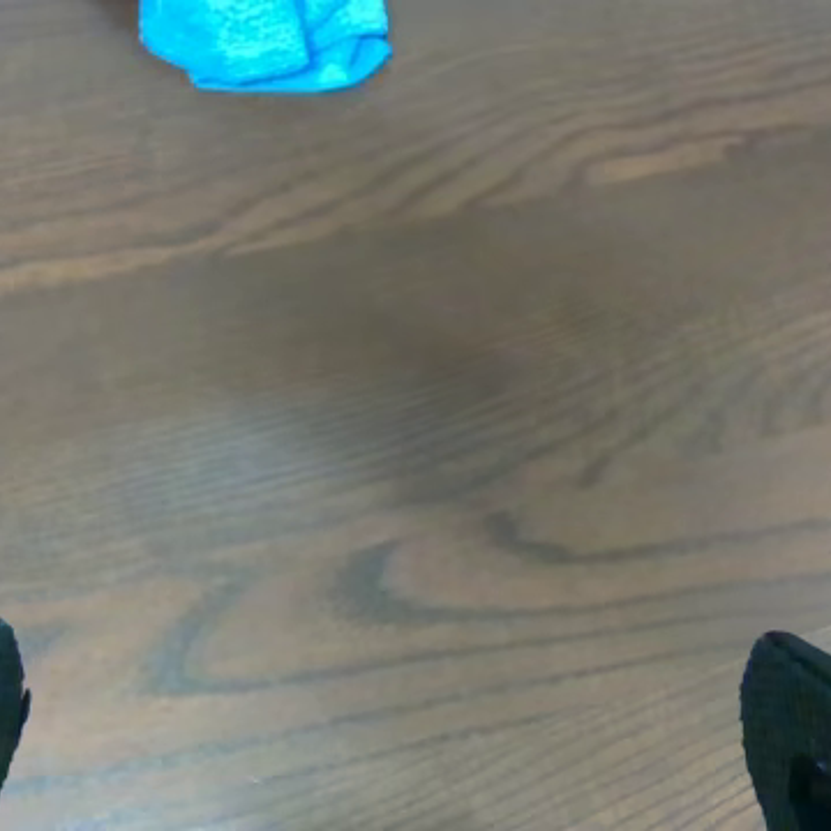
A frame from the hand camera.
Operator: How far must I translate sideways so my jaws align with the blue cloth at 259,38 in inches? A rough figure will do.
Robot: 3 to the left
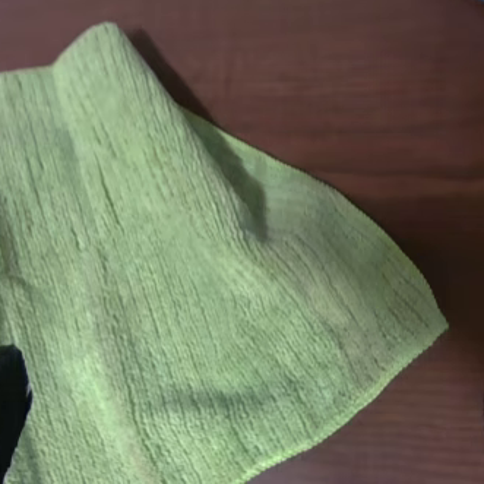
Operator: How far must I translate sideways so my jaws align with the cloth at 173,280 in inches? A rough figure will do.
Robot: 2 to the left
